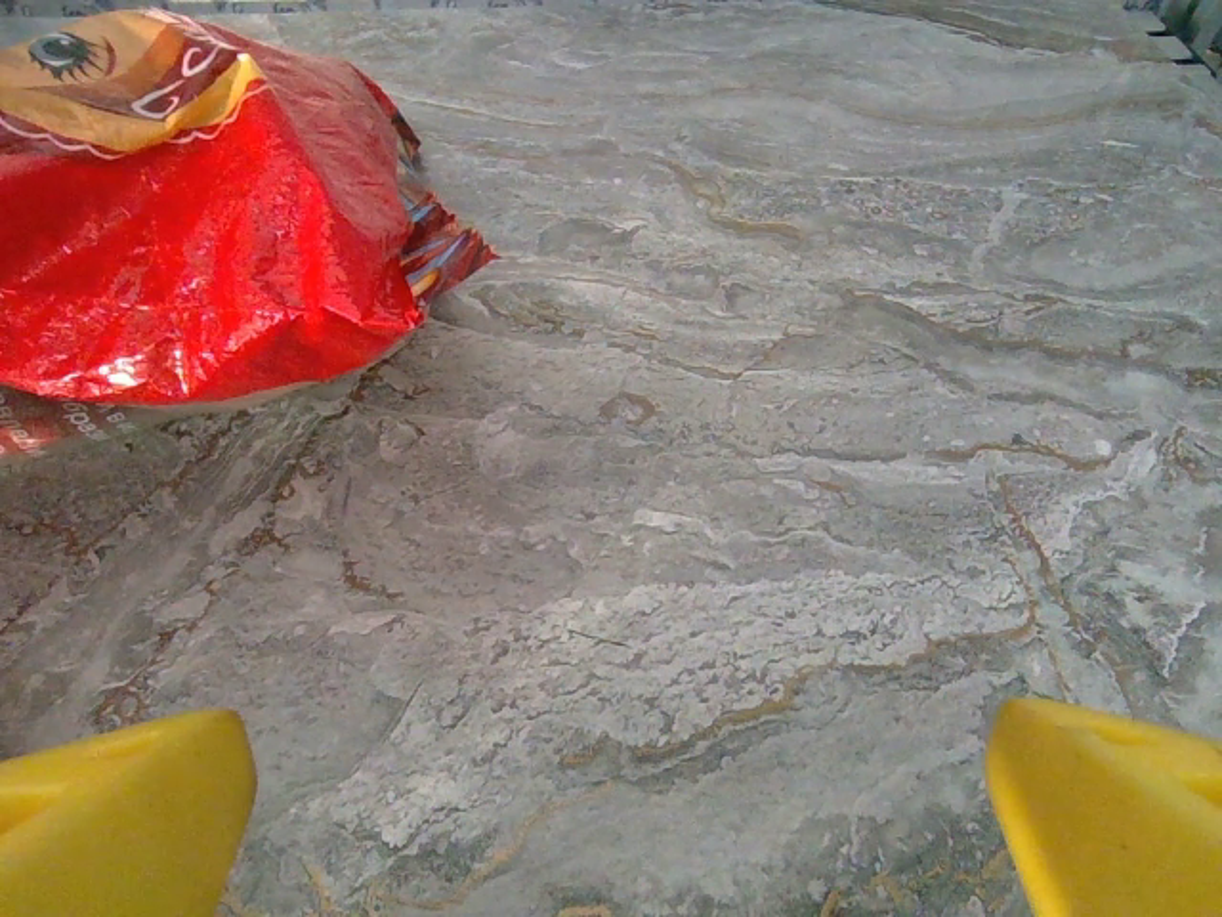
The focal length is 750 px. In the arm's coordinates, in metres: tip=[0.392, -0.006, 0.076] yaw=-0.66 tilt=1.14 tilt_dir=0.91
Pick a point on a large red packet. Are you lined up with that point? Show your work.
Large red packet: at (203, 220)
Going straight down, the gripper lands at: (629, 851)
Gap right in the picture: about -0.066 m
Gap up in the picture: about 0.075 m
Picture right, in the arm's axes = (cos(yaw), sin(yaw)) = (cos(-0.66), sin(-0.66)) = (0.790, -0.613)
Picture up, in the arm's axes = (-sin(yaw), cos(yaw)) = (0.613, 0.790)
Move = gap right * picture right + gap up * picture up = -0.066 * (0.790, -0.613) + 0.075 * (0.613, 0.790) = (-0.006, 0.100) m
New position = tip + move = (0.392, -0.006) + (-0.006, 0.100) = (0.386, 0.094) m
Length of the move = sqrt((-0.006)^2 + 0.100^2) = 0.100 m
Lined up (within 0.02 m)? 0.100 >= 0.02, so no
